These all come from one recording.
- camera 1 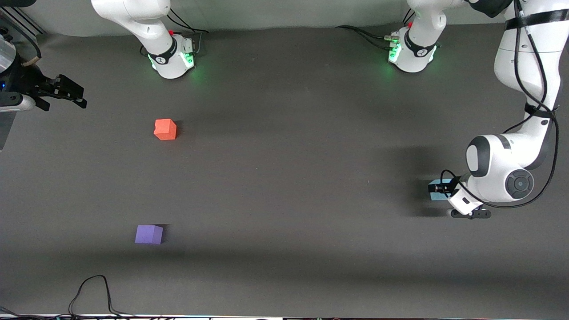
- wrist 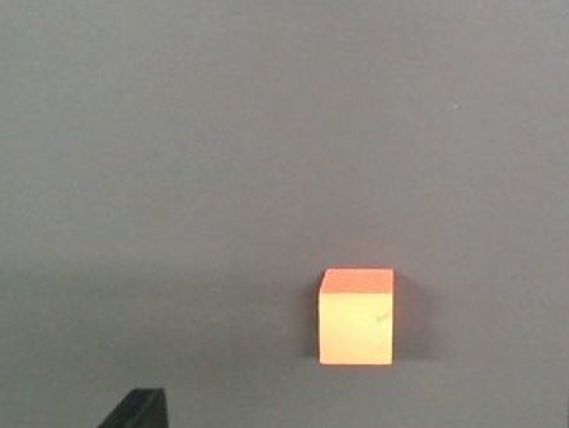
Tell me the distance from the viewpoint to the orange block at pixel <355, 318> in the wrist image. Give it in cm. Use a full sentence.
The distance from the camera to the orange block at pixel <355, 318> in the wrist image comes out to 56.1 cm.
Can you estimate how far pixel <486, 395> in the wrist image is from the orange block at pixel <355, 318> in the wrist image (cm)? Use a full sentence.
As the crow flies, the orange block at pixel <355, 318> in the wrist image to pixel <486, 395> in the wrist image is 16.6 cm.
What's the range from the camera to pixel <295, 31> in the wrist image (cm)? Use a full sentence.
The distance from the camera to pixel <295, 31> in the wrist image is 57.4 cm.
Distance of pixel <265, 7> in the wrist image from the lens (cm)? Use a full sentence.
The depth of pixel <265, 7> in the wrist image is 57.3 cm.
